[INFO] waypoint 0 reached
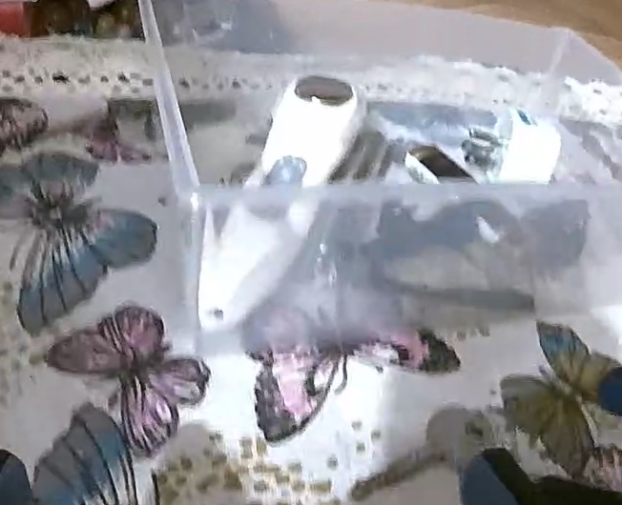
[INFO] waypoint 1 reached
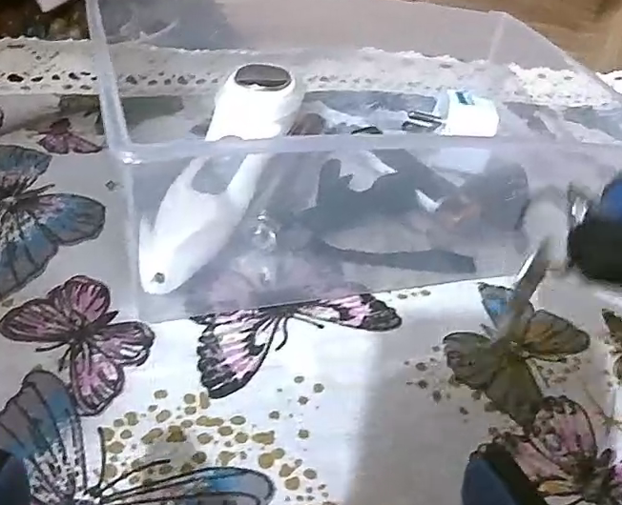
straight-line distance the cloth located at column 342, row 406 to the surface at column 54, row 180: 0.160 meters
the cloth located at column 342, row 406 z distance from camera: 0.190 meters
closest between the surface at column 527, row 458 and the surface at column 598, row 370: the surface at column 527, row 458
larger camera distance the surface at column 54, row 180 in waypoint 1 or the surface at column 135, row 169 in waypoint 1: the surface at column 54, row 180 in waypoint 1
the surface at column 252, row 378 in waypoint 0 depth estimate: 0.191 meters
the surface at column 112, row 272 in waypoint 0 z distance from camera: 0.209 meters
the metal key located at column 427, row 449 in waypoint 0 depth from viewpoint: 0.185 meters
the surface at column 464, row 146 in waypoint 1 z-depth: 0.189 meters
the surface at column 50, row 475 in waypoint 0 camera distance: 0.150 meters
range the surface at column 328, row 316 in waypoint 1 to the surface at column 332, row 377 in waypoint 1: 0.027 meters
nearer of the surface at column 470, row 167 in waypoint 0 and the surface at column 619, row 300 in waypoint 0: the surface at column 619, row 300 in waypoint 0
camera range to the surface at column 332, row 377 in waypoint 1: 0.198 meters
